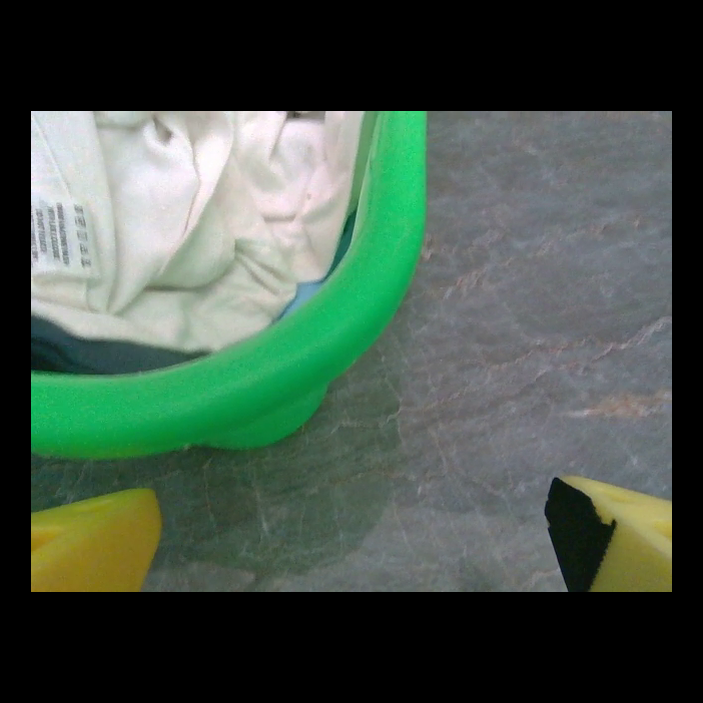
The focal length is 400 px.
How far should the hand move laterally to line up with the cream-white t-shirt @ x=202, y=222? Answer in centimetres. 6.5 centimeters left, approximately.
